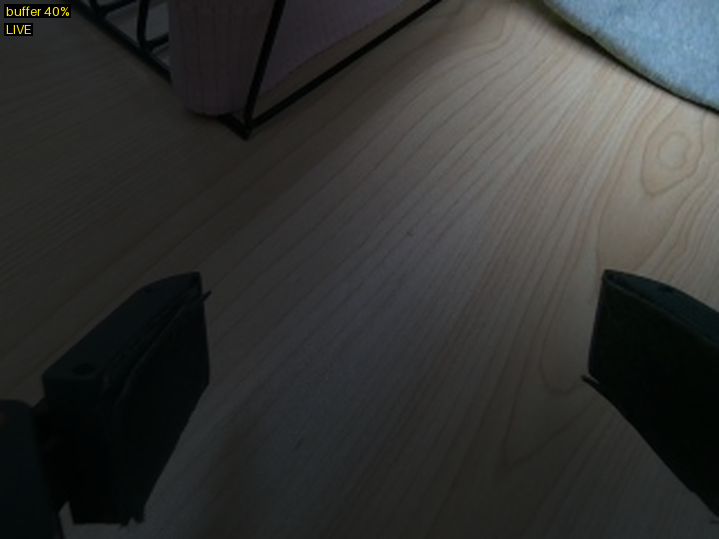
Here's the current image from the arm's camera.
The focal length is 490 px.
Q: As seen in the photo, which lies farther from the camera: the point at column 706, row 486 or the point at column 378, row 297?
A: The point at column 378, row 297.
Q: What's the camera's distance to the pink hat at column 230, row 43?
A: Approximately 6.3 in.
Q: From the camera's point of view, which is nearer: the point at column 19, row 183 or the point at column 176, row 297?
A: The point at column 176, row 297.
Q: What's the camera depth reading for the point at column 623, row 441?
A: Approximately 5.7 in.
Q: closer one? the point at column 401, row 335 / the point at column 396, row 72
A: The point at column 401, row 335.
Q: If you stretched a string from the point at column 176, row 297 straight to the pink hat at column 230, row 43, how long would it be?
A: Approximately 4.4 in.
